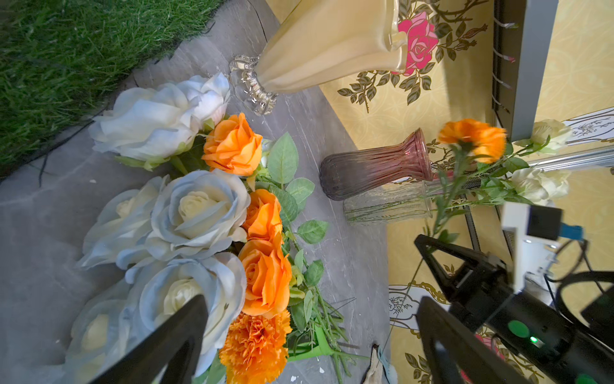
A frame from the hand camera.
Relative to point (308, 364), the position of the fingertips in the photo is higher.
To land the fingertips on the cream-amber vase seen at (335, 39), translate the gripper 0.03 m right, 0.12 m up and 0.22 m forward.
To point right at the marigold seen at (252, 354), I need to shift 0.05 m left and 0.13 m down.
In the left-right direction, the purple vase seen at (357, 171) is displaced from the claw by 0.10 m right.
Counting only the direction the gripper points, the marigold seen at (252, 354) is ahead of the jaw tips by 0.05 m.
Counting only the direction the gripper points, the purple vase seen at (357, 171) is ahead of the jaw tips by 0.35 m.
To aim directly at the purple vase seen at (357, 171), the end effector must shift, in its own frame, down.
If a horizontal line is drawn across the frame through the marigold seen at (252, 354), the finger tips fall above it.
